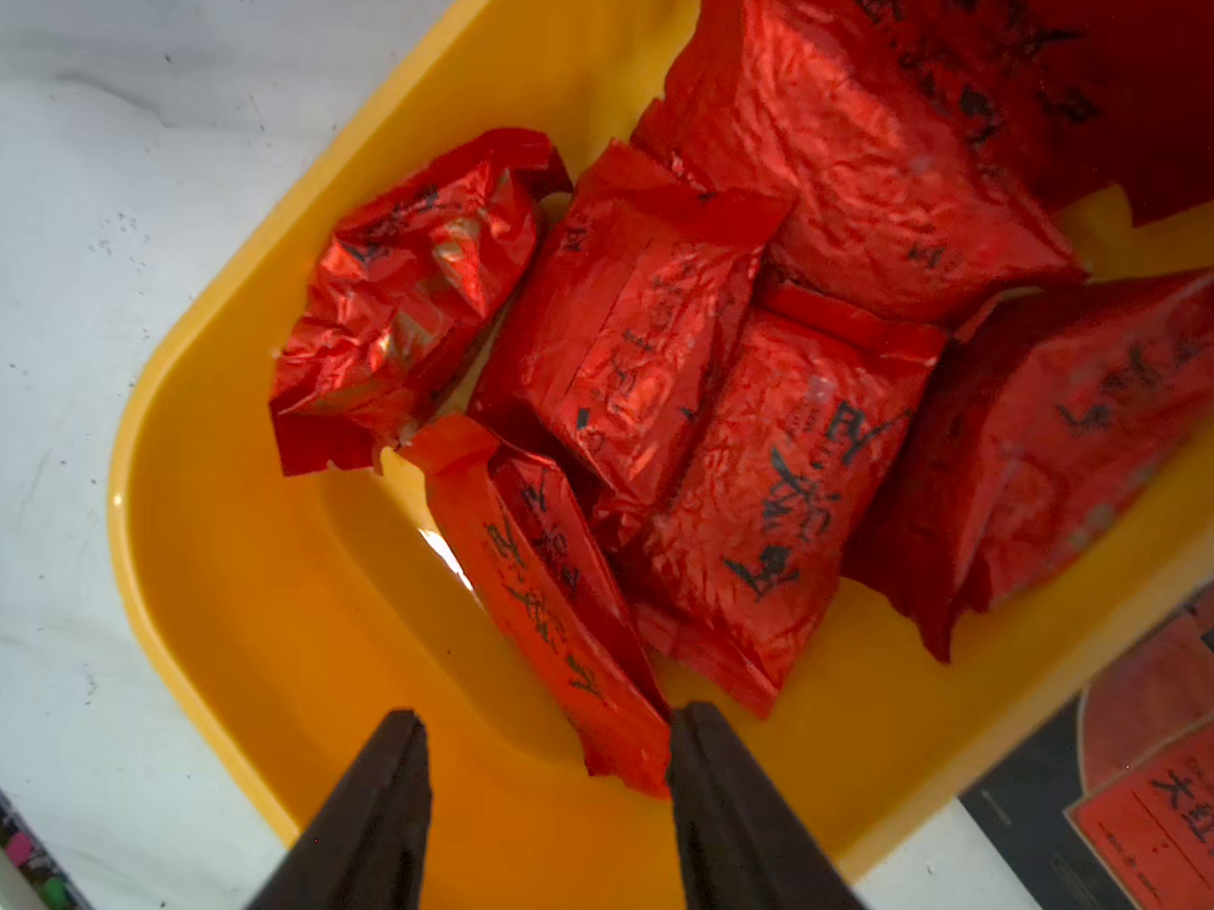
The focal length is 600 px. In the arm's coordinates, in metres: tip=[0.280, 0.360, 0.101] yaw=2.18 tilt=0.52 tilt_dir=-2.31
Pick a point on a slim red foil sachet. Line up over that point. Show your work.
Slim red foil sachet: pixel (553, 608)
Going straight down, the gripper lands at: (569, 648)
Error right in the image: about -0.003 m
Error up in the image: about 0.008 m
Image right, in the arm's axes = (cos(yaw), sin(yaw)) = (cos(2.18), sin(2.18)) = (-0.572, 0.820)
Image up, in the arm's axes = (-sin(yaw), cos(yaw)) = (-0.820, -0.572)
Move = error right * image right + error up * image up = -0.003 * (-0.572, 0.820) + 0.008 * (-0.820, -0.572) = (-0.005, -0.007) m
Goal = tip + move = (0.280, 0.360) + (-0.005, -0.007) = (0.275, 0.353) m
Length of the move = sqrt((-0.005)^2 + (-0.007)^2) = 0.009 m
Lined up already (within 0.02 m)? 0.009 < 0.02, so yes
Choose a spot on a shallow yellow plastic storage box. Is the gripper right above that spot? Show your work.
Shallow yellow plastic storage box: pixel (185, 434)
Going straight down, the gripper lands at: (569, 648)
Error right in the image: about -0.086 m
Error up in the image: about 0.044 m
Image right, in the arm's axes = (cos(yaw), sin(yaw)) = (cos(2.18), sin(2.18)) = (-0.572, 0.820)
Image up, in the arm's axes = (-sin(yaw), cos(yaw)) = (-0.820, -0.572)
Move = error right * image right + error up * image up = -0.086 * (-0.572, 0.820) + 0.044 * (-0.820, -0.572) = (0.013, -0.096) m
Goal = tip + move = (0.280, 0.360) + (0.013, -0.096) = (0.293, 0.264) m
Length of the move = sqrt(0.013^2 + (-0.096)^2) = 0.097 m
Lined up (within 0.02 m)? 0.097 >= 0.02, so no
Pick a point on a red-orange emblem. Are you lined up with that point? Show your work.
Red-orange emblem: pixel (1212, 798)
Going straight down, the gripper lands at: (569, 648)
Error right in the image: about 0.164 m
Error up in the image: about -0.043 m
Image right, in the arm's axes = (cos(yaw), sin(yaw)) = (cos(2.18), sin(2.18)) = (-0.572, 0.820)
Image up, in the arm's axes = (-sin(yaw), cos(yaw)) = (-0.820, -0.572)
Move = error right * image right + error up * image up = 0.164 * (-0.572, 0.820) + (-0.043) * (-0.820, -0.572) = (-0.059, 0.159) m
Goal = tip + move = (0.280, 0.360) + (-0.059, 0.159) = (0.221, 0.519) m
Length of the move = sqrt((-0.059)^2 + 0.159^2) = 0.170 m
Lined up (within 0.02 m)? 0.170 >= 0.02, so no
